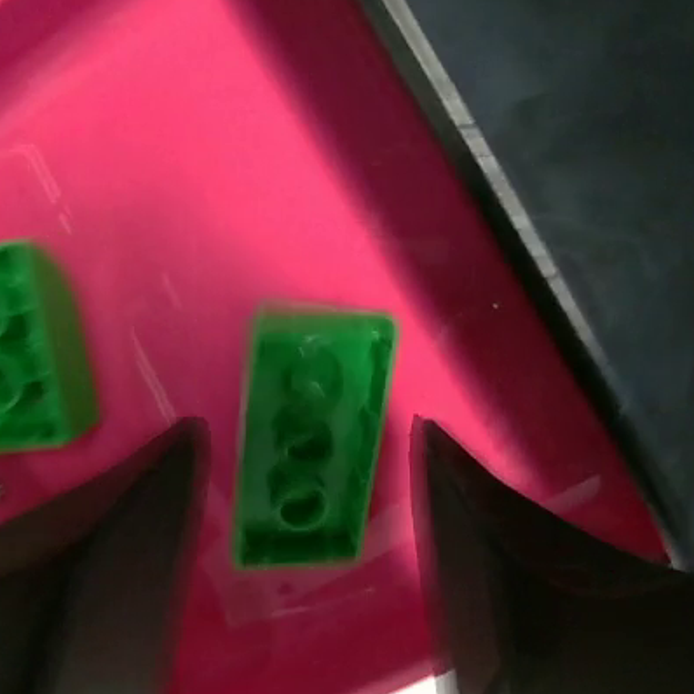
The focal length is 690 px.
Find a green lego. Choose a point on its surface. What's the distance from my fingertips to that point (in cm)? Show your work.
Where the fingertips would meet: at (308, 433), depth ≈ 14.9 cm
Green lego: at (304, 442), depth ≈ 14.4 cm
Forward = object depth − fingertip depth = 14.4 − 14.9 = -0.5 cm
Right of the fingertips ≈ -0.1 cm
Down from the fingertips ≈ 0.1 cm
Total distance = √(forward² + right² + down²) = √((-0.5)² + (-0.1)² + 0.1²) = 0.5 cm
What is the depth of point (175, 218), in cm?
16.4
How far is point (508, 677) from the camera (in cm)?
6.8
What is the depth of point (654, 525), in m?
0.125
